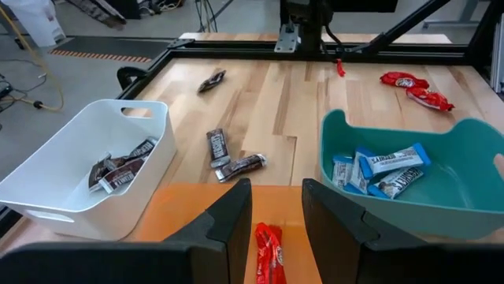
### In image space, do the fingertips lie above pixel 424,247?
Yes.

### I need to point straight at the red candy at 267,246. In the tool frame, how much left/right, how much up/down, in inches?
Right: 0.1 in; down: 5.5 in.

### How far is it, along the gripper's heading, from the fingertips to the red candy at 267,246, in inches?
4.8 in.

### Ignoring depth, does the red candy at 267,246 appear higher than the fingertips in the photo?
No.

